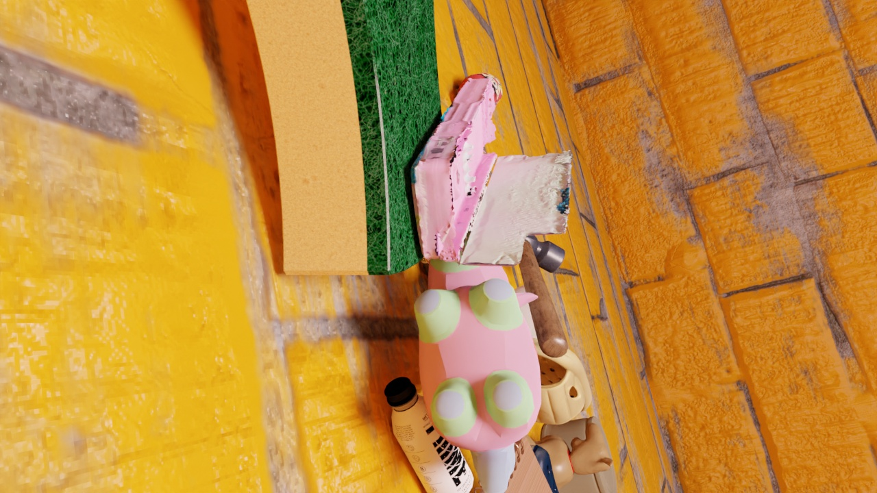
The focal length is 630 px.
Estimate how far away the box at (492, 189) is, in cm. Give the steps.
Edges: (492, 75), (492, 264)
True size ≈ 15.8 cm
Apparent size = 264 - 75 = 189 px
Distance from the camera = focal length × true size / apparent size = 630 × 15.8 / 189 = 52.7 cm
